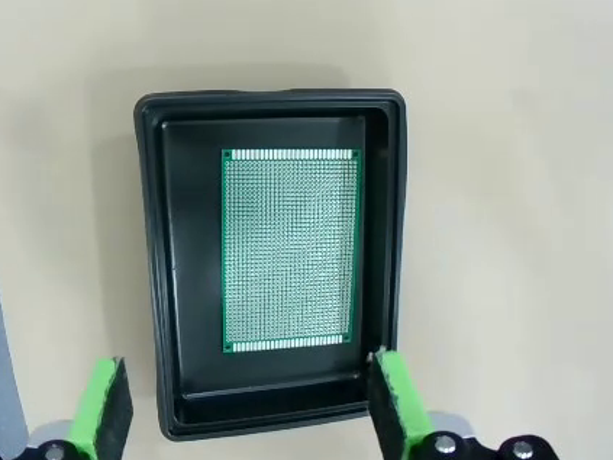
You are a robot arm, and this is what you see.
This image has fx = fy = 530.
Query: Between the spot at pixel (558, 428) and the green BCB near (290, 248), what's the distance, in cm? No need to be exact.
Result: ~31 cm
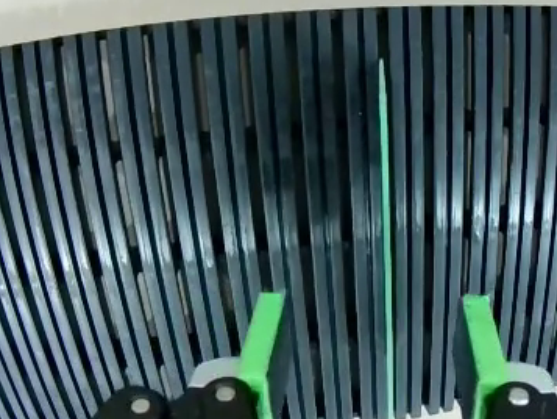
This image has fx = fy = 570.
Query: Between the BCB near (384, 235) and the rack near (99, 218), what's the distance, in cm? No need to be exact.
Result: ~11 cm
